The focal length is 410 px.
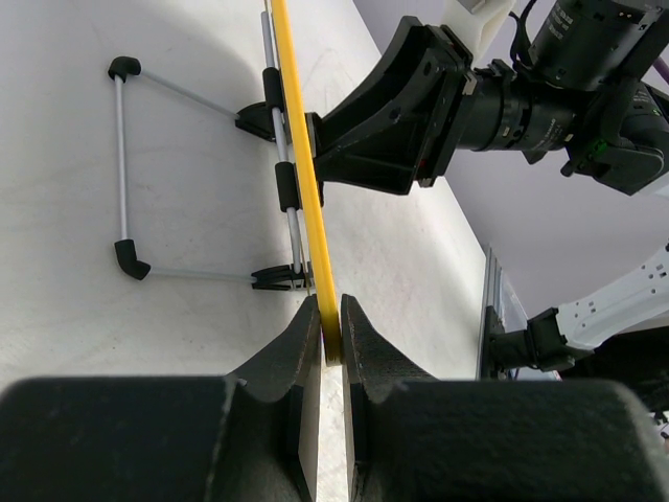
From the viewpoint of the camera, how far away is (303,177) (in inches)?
5.79

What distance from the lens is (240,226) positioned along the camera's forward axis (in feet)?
1.116

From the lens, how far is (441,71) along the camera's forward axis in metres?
0.255

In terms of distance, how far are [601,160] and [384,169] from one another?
156 millimetres

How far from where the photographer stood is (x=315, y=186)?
146 millimetres

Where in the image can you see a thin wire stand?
(120,166)

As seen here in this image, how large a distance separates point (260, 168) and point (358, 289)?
0.526 feet

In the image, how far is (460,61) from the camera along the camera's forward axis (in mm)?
256

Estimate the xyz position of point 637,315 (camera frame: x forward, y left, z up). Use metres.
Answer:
(0.520, -0.393, -0.073)

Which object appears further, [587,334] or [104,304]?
[587,334]

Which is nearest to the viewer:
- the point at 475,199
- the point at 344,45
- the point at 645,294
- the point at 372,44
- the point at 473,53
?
the point at 473,53

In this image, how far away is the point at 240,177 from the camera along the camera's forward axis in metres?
0.358

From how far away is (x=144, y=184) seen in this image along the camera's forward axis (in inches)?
11.18

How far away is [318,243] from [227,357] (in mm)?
181

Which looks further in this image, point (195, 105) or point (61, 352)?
point (195, 105)

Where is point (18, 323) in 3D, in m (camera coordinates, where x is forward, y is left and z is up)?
(0.208, 0.145, -0.032)

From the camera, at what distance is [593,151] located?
29.7 centimetres

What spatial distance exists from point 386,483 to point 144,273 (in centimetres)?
24.1
